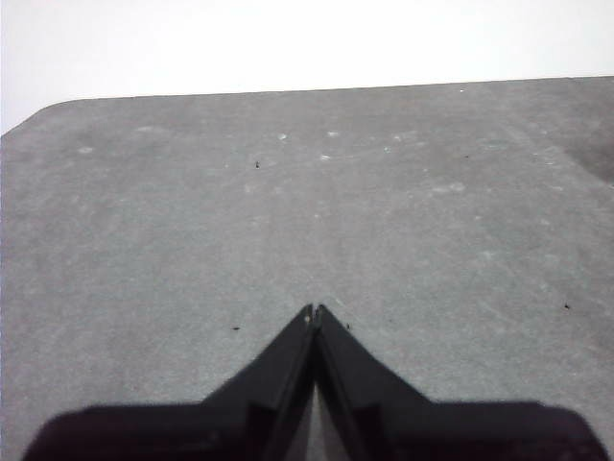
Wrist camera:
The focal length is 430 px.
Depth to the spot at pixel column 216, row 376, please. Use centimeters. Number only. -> 24.8
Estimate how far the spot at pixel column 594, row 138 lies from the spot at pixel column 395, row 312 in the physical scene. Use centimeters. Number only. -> 40.1
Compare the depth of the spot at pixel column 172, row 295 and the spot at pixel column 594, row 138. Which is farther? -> spot at pixel column 594, row 138
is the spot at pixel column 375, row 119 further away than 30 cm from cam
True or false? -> True.
